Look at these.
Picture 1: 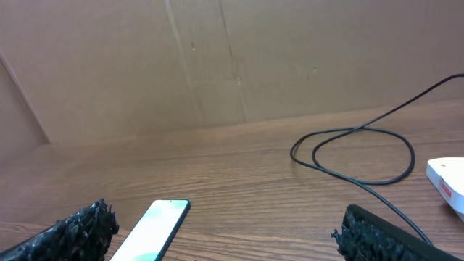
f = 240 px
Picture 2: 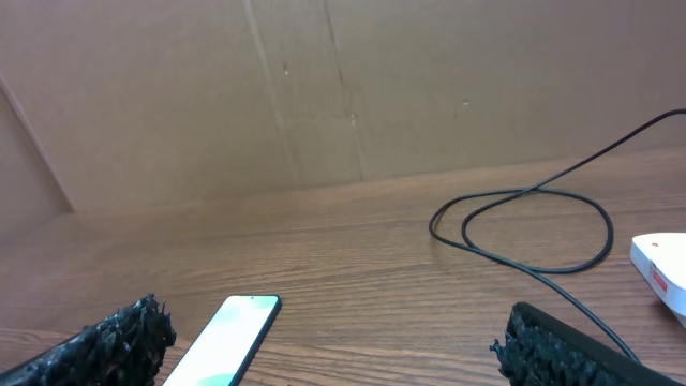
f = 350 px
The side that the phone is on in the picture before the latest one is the left.
